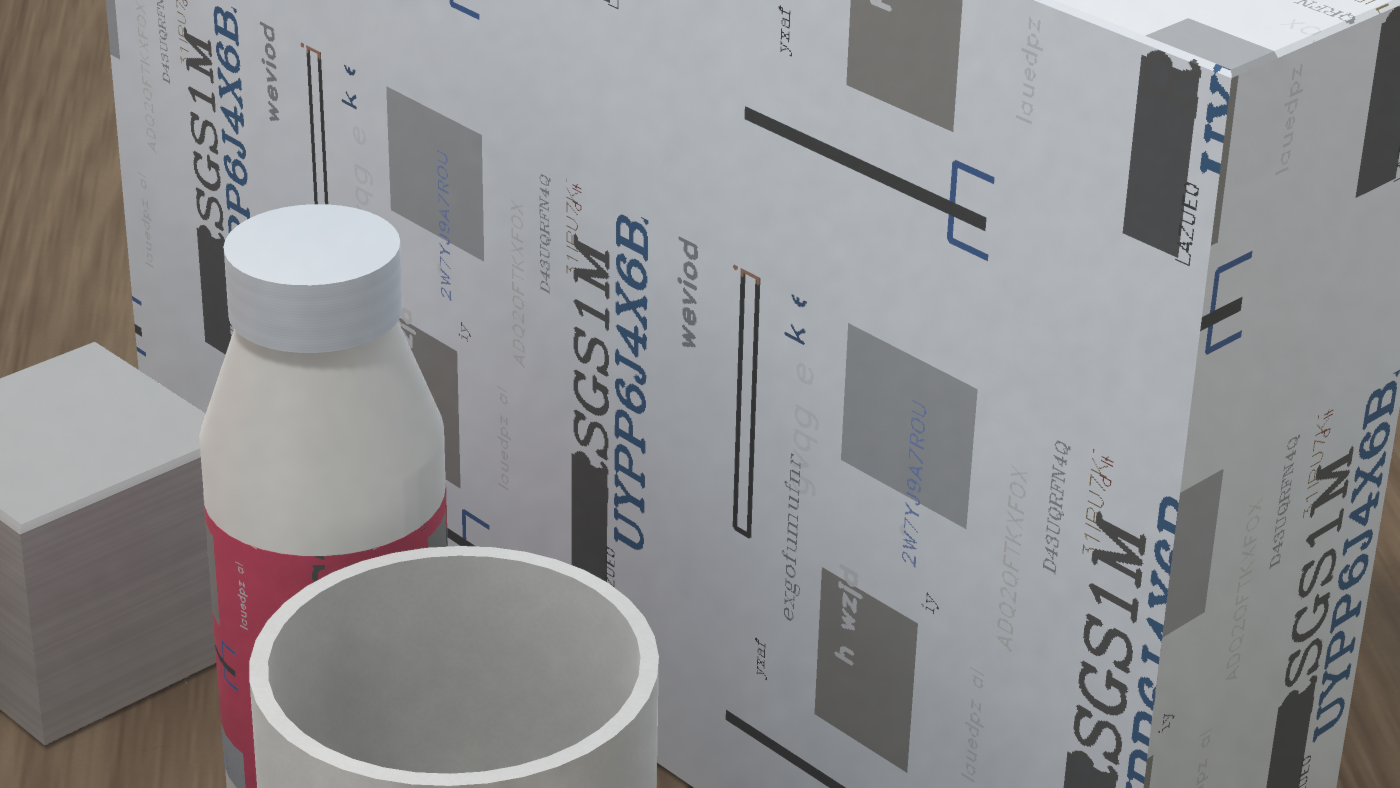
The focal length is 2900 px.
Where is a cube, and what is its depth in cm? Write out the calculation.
Position in the image: (98, 541)
Edges: (107, 715), (108, 350)
Size in pixels = sqrt((108 - 107)^2 + (715 - 350)^2) = 365 px
Real size ≈ 7.7 cm
Distance = focal length * real size / size in pixels = 2900 * 7.7 / 365 = 61.2 cm
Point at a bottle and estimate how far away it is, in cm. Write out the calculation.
Position in the image: (310, 431)
Edges: (204, 501), (445, 484)
Size in pixels = sqrt((445 - 204)^2 + (501 - 484)^2) = 242 px
Real size ≈ 4.2 cm
Distance = focal length * real size / size in pixels = 2900 * 4.2 / 242 = 50.3 cm
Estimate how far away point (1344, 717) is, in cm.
51.1
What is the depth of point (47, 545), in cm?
55.4
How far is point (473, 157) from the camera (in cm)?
54.9
